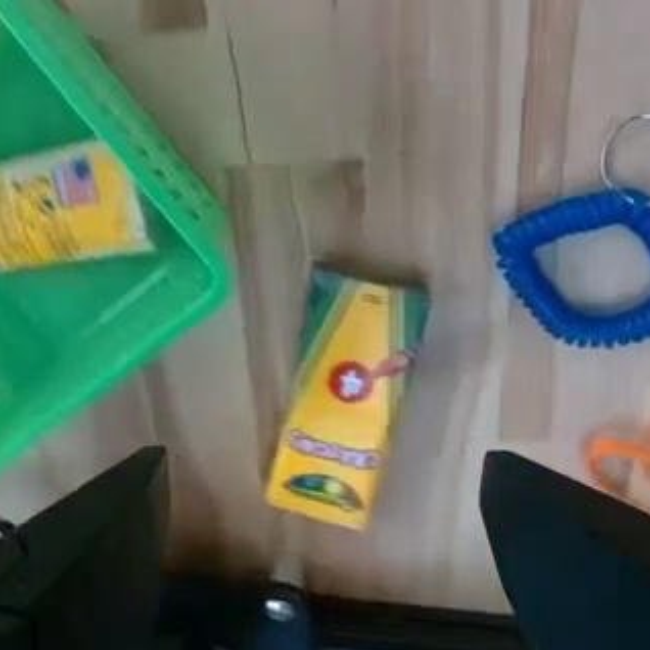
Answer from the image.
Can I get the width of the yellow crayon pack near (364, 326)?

0.035 meters

